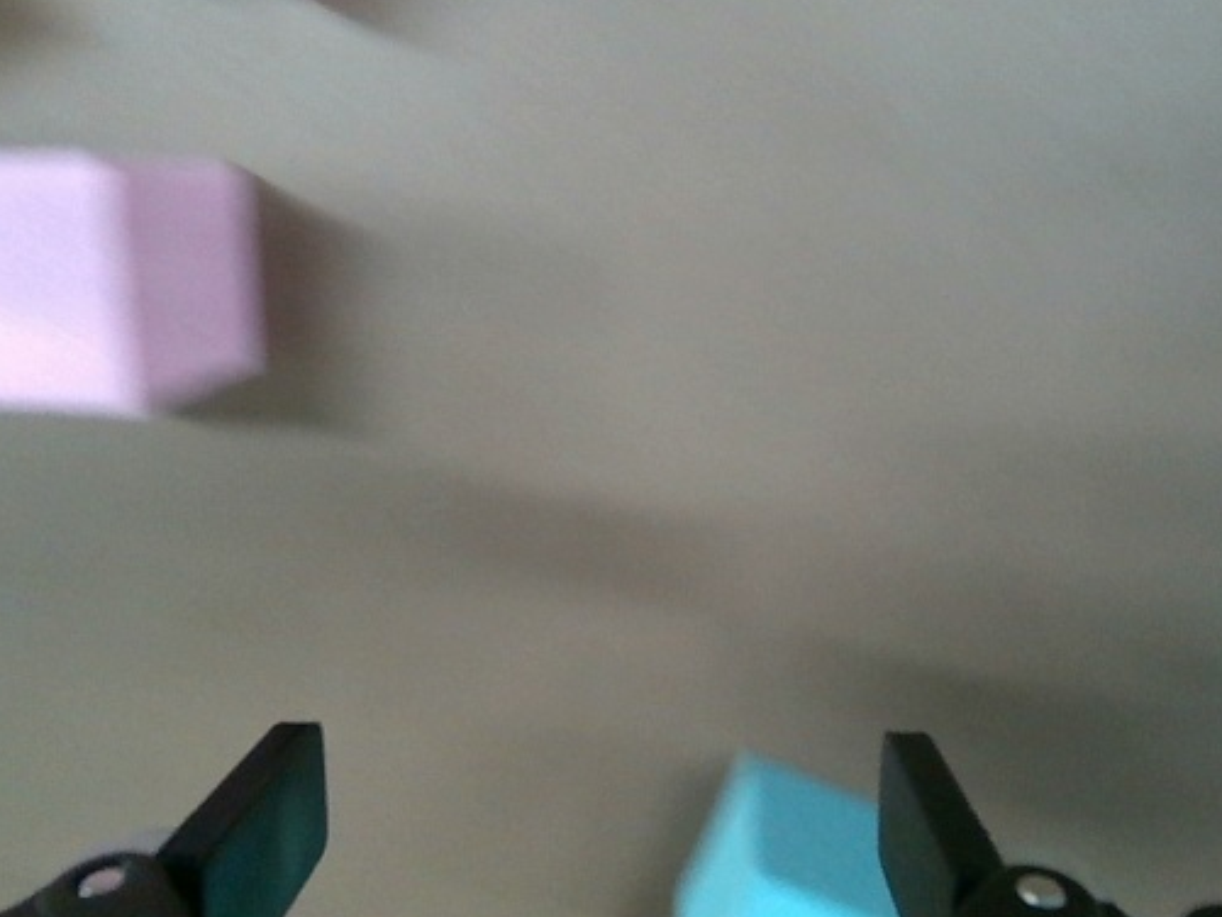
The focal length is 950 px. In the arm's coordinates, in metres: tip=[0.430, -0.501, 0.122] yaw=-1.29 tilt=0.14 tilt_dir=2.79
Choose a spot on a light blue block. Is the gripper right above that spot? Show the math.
Light blue block: pixel (786, 913)
Where the gripper would land: (664, 542)
Gap right in the picture ≈ 0.035 m
Gap up in the picture ≈ -0.082 m
Picture right, in the arm's axes = (cos(yaw), sin(yaw)) = (cos(-1.29), sin(-1.29)) = (0.277, -0.961)
Picture up, in the arm's axes = (-sin(yaw), cos(yaw)) = (0.961, 0.277)
Move = gap right · picture right + gap up · picture up = 0.035 · (0.277, -0.961) + (-0.082) · (0.961, 0.277) = (-0.069, -0.056) m
Target = tip + move = (0.430, -0.501) + (-0.069, -0.056) = (0.361, -0.557) m
Distance to move = √((-0.069)² + (-0.056)²) = 0.089 m
Lined up (within 0.02 m)? 0.089 ≥ 0.02, so no
